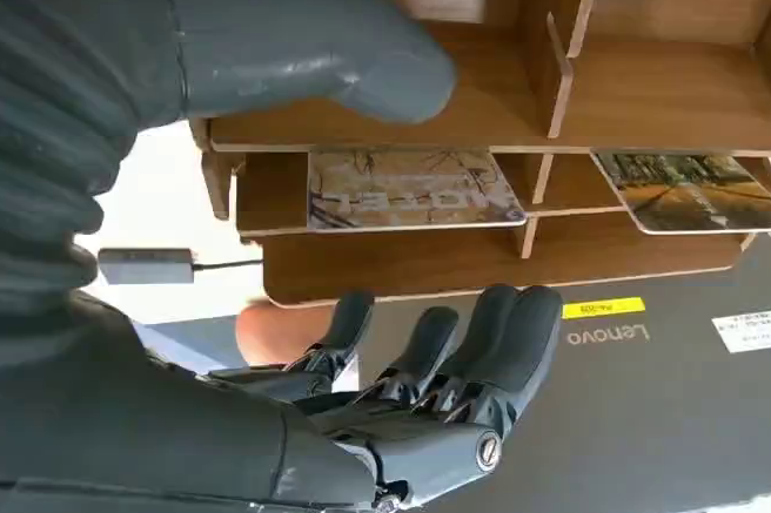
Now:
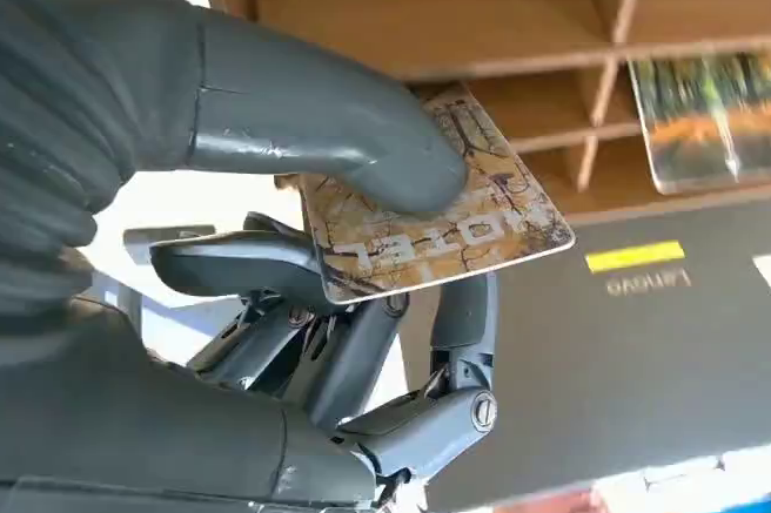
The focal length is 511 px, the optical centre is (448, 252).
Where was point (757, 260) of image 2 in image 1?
[717, 321]
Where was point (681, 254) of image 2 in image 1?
[642, 308]
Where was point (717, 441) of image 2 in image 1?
[665, 500]
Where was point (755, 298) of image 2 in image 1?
[714, 357]
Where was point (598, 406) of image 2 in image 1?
[552, 458]
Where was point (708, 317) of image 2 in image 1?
[665, 374]
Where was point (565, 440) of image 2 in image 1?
[518, 490]
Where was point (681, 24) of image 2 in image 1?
[616, 120]
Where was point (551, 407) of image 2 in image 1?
[507, 456]
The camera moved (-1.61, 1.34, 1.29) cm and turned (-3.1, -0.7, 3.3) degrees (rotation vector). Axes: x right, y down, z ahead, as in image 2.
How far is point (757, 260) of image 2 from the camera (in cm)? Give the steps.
Match in image 1: (717, 321)
Lens distortion: small
With the camera's turn undone = (717, 321) rotated by (3.1, 0.7, -3.3) degrees = (726, 278)
Parallax in x = 726 - 757 = -31 px
Pixels from centre = 726 - 448 = 278 px
Depth = (focal length * move right - pixels from centre * move ahead) / parallax = (511 * (-1.61) - 278 * 1.29) / (-31) = (-822.71 - 358.62) / (-31) = -1181.33 / (-31) = 38.1 cm
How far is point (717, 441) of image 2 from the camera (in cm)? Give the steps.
Match in image 1: (665, 500)
Lens distortion: small
With the camera's turn undone = (665, 500) rotated by (3.1, 0.7, -3.3) degrees = (680, 455)
Parallax in x = 680 - 717 = -37 px
Pixels from centre = 680 - 448 = 232 px
Depth = (focal length * move right - pixels from centre * move ahead) / parallax = (511 * (-1.61) - 232 * 1.29) / (-37) = (-822.71 - 299.28) / (-37) = -1121.99 / (-37) = 30.3 cm
